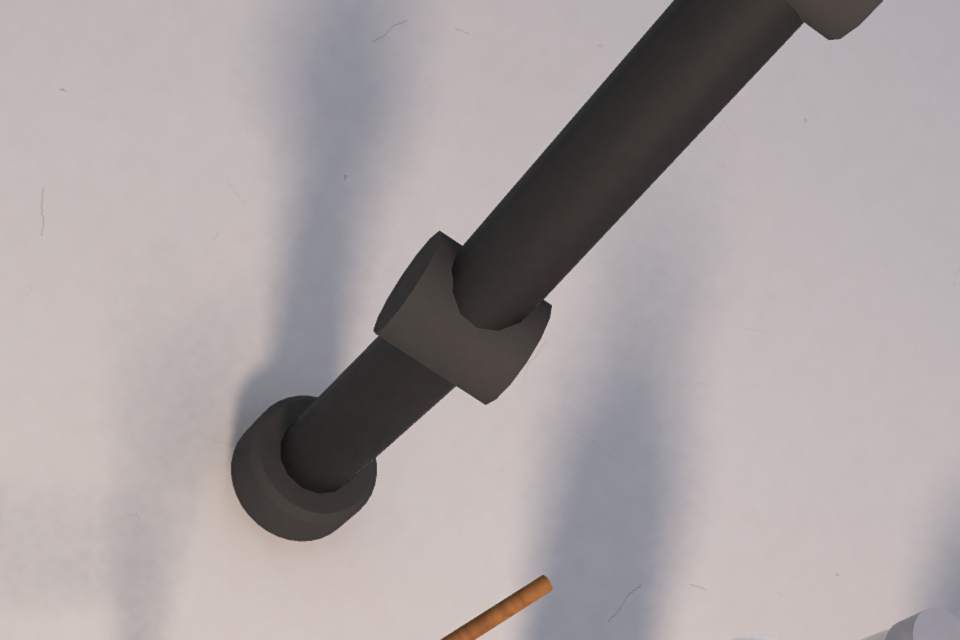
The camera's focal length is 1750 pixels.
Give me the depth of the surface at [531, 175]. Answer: ~704 millimeters
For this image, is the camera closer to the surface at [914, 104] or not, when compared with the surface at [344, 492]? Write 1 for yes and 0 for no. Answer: 0
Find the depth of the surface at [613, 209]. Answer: ~692 millimeters
